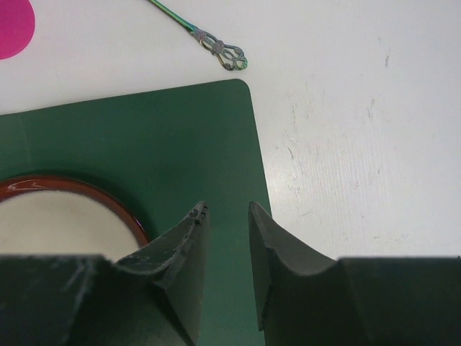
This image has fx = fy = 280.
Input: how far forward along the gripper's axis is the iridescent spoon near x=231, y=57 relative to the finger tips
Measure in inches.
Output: 8
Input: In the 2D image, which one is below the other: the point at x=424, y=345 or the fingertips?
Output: the point at x=424, y=345
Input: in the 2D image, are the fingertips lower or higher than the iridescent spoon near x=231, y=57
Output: lower
